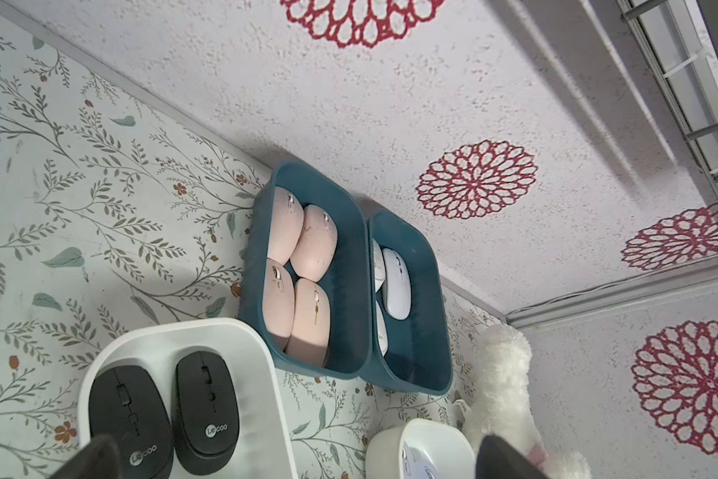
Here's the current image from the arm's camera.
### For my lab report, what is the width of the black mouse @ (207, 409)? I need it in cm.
About 6 centimeters.

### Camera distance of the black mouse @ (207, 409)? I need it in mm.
About 335 millimeters.

